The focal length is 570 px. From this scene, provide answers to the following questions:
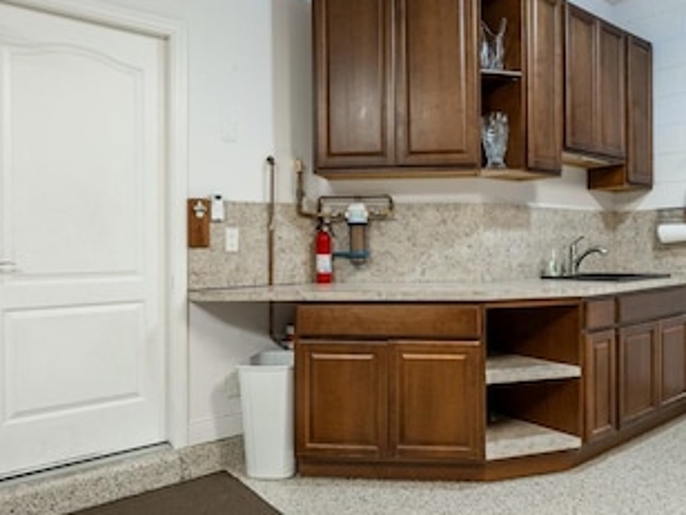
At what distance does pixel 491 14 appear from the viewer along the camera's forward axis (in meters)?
3.28

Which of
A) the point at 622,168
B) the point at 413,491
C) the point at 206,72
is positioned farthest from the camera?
the point at 622,168

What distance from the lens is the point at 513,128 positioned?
10.5ft

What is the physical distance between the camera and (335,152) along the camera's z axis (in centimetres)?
320

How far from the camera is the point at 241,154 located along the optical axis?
10.7 ft

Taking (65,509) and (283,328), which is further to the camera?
(283,328)

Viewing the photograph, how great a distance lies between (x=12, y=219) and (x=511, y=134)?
8.31 feet

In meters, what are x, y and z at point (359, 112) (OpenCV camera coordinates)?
(0.11, -0.81, 3.16)

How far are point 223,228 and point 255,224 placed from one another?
0.18 metres

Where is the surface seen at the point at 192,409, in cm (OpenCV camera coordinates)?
(-75, 78, 311)

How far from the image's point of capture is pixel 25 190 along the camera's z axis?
2794mm

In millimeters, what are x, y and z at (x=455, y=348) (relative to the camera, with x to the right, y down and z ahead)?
(550, 430, 2669)

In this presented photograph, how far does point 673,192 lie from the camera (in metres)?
3.85

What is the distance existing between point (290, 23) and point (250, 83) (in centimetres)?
47

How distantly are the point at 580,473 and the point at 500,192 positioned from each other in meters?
1.70

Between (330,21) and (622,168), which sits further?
(622,168)

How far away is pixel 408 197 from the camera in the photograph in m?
3.46

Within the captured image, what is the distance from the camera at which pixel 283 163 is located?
337 centimetres

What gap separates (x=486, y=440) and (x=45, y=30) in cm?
282

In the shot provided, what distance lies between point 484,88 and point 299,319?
1.76m

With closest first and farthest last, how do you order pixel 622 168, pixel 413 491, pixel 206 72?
pixel 413 491
pixel 206 72
pixel 622 168

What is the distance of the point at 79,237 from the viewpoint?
9.56ft
